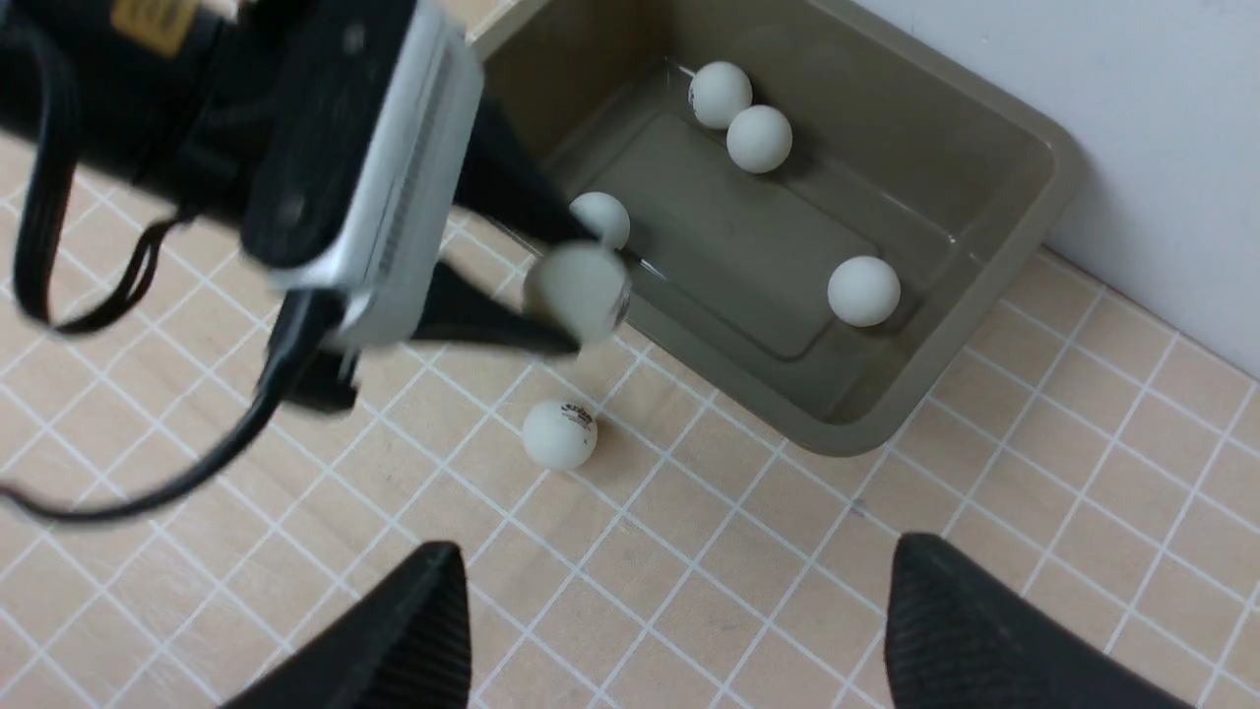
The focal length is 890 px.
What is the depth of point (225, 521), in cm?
48.4
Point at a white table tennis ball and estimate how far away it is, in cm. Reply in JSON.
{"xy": [863, 289], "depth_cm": 50.2}
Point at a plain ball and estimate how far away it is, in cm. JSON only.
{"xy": [759, 136], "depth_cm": 53.8}
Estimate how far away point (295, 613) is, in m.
0.466
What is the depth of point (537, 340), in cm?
30.7
